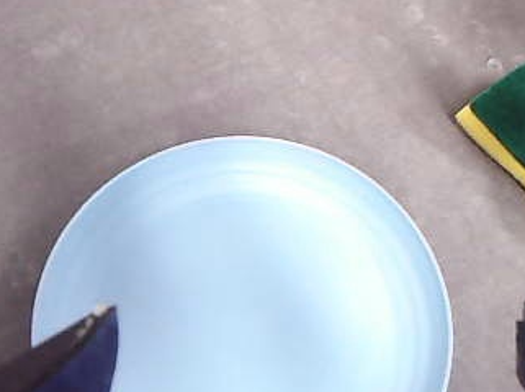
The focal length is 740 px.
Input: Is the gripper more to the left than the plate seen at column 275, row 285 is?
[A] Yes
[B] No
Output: B
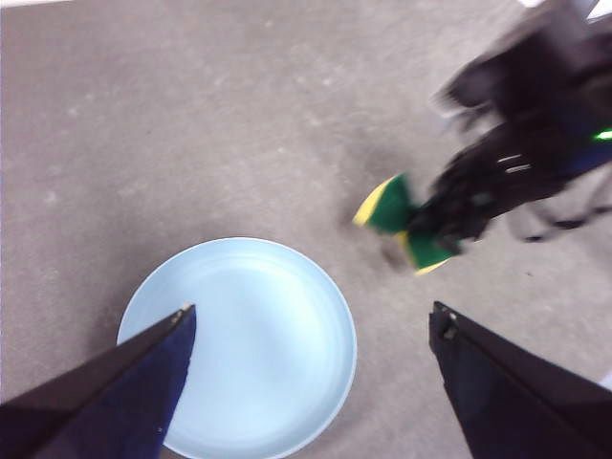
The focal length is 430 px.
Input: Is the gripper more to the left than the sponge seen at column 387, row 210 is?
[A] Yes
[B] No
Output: A
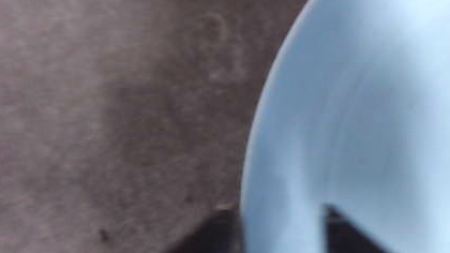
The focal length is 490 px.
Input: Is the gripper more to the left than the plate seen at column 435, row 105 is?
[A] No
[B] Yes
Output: B
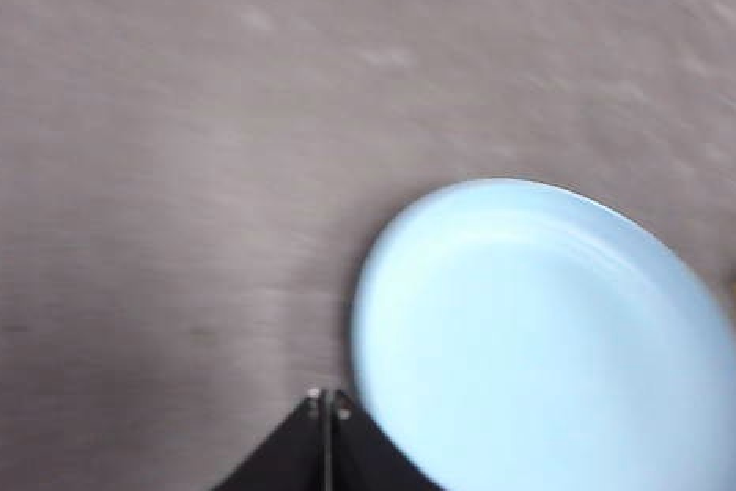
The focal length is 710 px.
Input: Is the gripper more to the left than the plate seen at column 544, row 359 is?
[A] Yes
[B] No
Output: A
